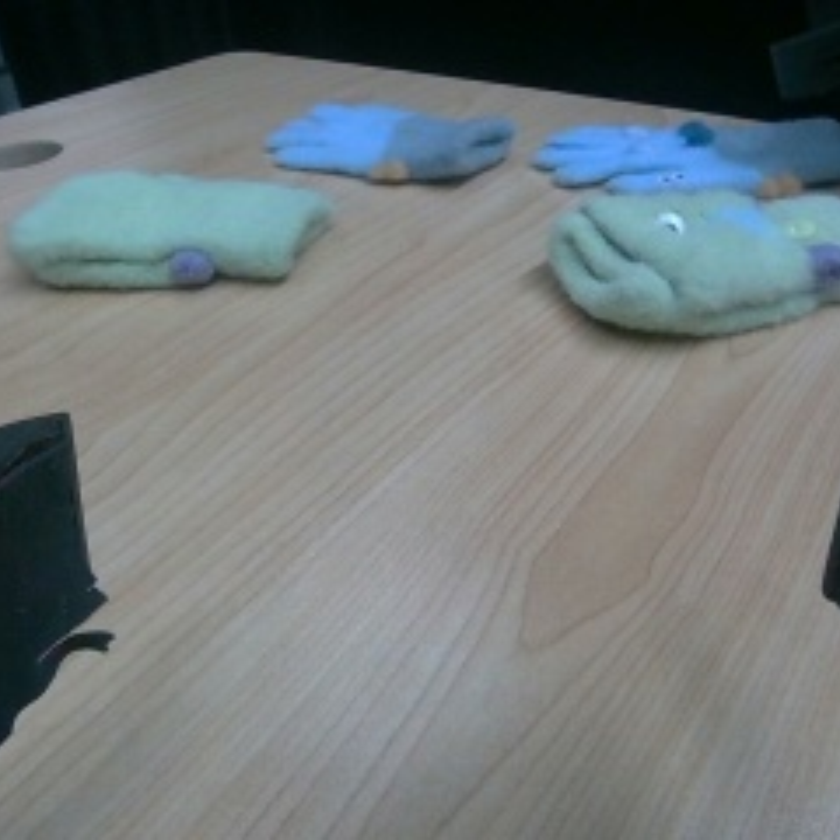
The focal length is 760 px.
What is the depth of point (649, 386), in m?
0.221
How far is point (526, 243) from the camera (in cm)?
30.1
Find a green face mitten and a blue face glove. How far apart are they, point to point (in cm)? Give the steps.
Green face mitten: pixel (687, 264), depth ≈ 23.2 cm
Blue face glove: pixel (383, 145), depth ≈ 37.2 cm
Difference across the image ≈ 12.8 cm
Depth difference = 37.2 - 23.2 = 14.0 cm
Straight-line distance = sqrt(difference across the image^2 + depth difference^2) = sqrt(12.8^2 + 14.0^2) = 19.0 cm
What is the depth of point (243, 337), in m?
0.253
